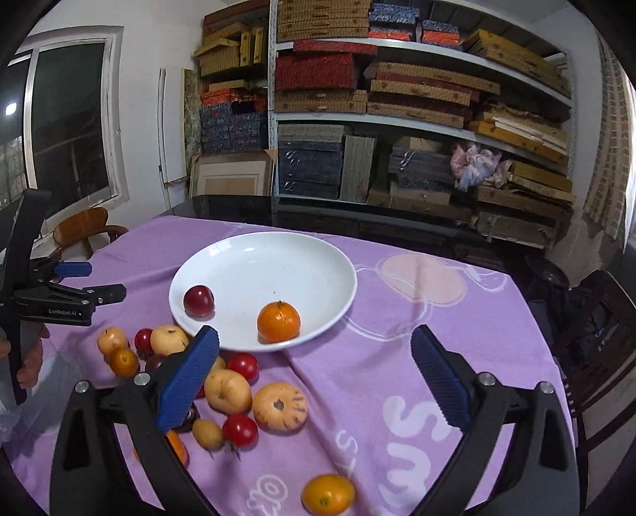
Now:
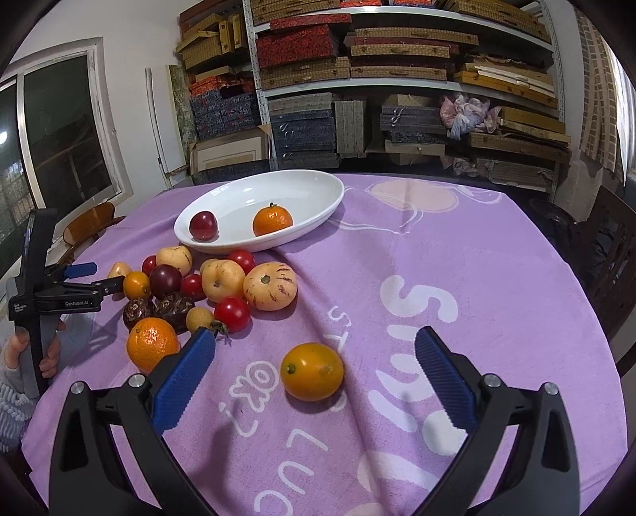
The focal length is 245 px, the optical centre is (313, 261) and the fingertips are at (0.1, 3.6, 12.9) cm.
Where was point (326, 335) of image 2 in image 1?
[333, 461]
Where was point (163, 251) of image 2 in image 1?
[159, 335]
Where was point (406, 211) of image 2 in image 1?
[417, 303]
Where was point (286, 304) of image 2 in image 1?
[296, 427]
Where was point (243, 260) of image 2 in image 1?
[246, 366]
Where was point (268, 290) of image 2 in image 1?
[281, 418]
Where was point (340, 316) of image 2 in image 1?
[348, 443]
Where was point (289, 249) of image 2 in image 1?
[296, 352]
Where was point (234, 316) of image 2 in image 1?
[243, 435]
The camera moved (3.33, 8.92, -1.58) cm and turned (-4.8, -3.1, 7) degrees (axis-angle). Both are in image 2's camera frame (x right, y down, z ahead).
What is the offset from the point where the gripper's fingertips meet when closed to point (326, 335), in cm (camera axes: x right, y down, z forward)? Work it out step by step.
Match in image 1: (333, 461)
Lens distortion: too large to triangulate
Depth ~ 17.0 cm
Right of the camera ~ 0.9 cm
Down from the camera ~ 5.3 cm
From the fingertips = (right, down, depth) - fingertips = (0.9, 5.3, 17.0) - (0.1, 3.6, 12.9) = (0.8, 1.7, 4.1) cm
Between the fingers? no
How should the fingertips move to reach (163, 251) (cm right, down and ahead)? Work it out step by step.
Match in image 1: (159, 335)
Lens distortion: too large to triangulate
Depth ~ 25.2 cm
Right of the camera ~ -17.9 cm
Down from the camera ~ -1.2 cm
From the fingertips = (right, down, depth) - fingertips = (-17.9, -1.2, 25.2) - (0.1, 3.6, 12.9) = (-18.0, -4.8, 12.3) cm
Between the fingers? no
